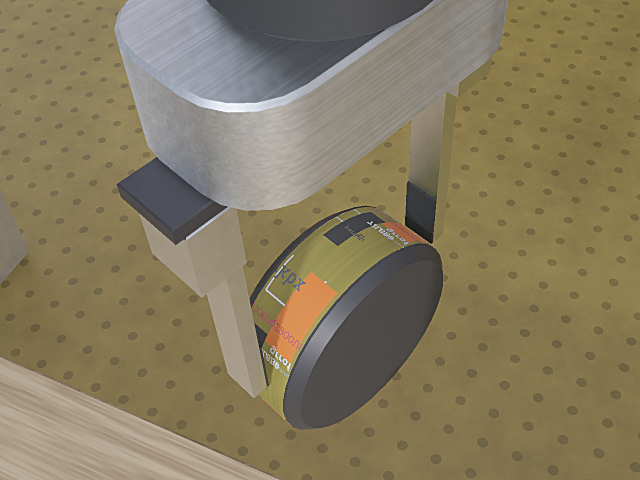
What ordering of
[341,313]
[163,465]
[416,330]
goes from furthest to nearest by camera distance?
1. [163,465]
2. [416,330]
3. [341,313]

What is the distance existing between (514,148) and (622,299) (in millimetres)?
377

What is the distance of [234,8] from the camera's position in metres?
0.188

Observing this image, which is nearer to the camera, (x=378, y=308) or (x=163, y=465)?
(x=378, y=308)

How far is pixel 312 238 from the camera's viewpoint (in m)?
0.301

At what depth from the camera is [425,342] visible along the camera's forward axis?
1367mm

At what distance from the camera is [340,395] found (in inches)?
12.79

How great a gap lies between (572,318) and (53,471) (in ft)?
3.499

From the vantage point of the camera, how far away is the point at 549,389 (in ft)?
4.279

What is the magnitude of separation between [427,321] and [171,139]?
0.574 feet

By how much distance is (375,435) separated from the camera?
49.87 inches

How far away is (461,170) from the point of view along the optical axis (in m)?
1.606

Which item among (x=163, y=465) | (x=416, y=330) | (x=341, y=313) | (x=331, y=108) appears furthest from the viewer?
(x=163, y=465)

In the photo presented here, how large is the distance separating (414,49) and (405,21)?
0.010 meters

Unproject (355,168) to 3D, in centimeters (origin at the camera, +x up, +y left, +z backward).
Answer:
(13.4, -6.7, -162.0)

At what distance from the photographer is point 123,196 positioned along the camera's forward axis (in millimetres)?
217

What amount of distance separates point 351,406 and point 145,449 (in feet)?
0.599

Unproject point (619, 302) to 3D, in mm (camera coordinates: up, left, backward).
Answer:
(-101, -486, -1402)

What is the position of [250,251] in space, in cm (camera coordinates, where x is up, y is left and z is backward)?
(-2.0, 12.1, -150.0)

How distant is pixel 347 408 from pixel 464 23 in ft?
0.572

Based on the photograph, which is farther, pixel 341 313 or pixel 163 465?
pixel 163 465

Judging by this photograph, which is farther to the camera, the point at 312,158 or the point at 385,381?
the point at 385,381

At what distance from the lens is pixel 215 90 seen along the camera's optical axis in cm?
18.3
